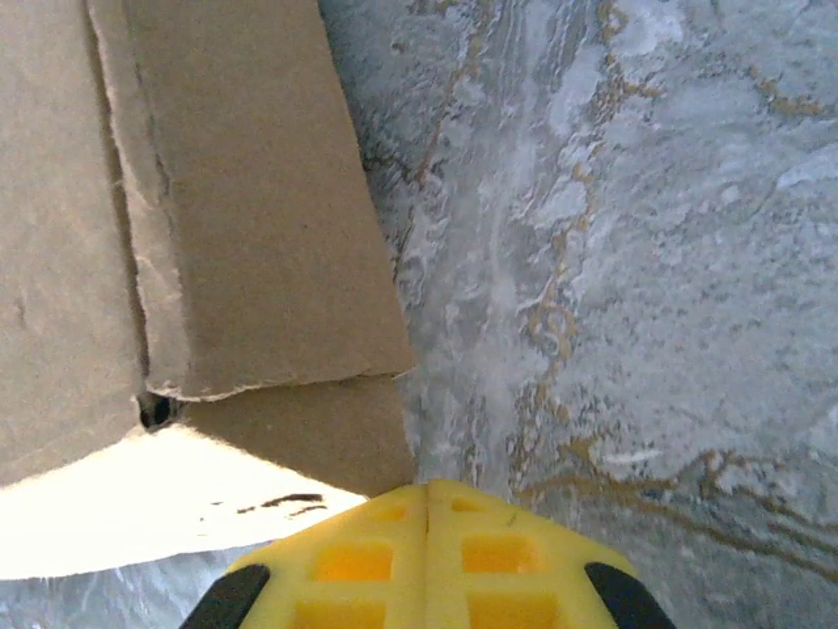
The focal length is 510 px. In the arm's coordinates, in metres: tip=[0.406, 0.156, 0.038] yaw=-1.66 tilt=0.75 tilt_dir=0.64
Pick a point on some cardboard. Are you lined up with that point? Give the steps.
Cardboard: pixel (193, 256)
Where the gripper would land if it went straight down: (473, 486)
Offset right in the picture ≈ -0.011 m
Offset up in the picture ≈ 0.041 m
Picture right, in the arm's axes = (cos(yaw), sin(yaw)) = (cos(-1.66), sin(-1.66)) = (-0.089, -0.996)
Picture up, in the arm's axes = (-sin(yaw), cos(yaw)) = (0.996, -0.089)
Move = offset right × picture right + offset up × picture up = -0.011 × (-0.089, -0.996) + 0.041 × (0.996, -0.089) = (0.042, 0.007) m
New position = tip + move = (0.406, 0.156) + (0.042, 0.007) = (0.448, 0.163) m
Length of the move = √(0.042² + 0.007²) = 0.043 m
Lined up (within 0.02 m)? 0.043 ≥ 0.02, so no
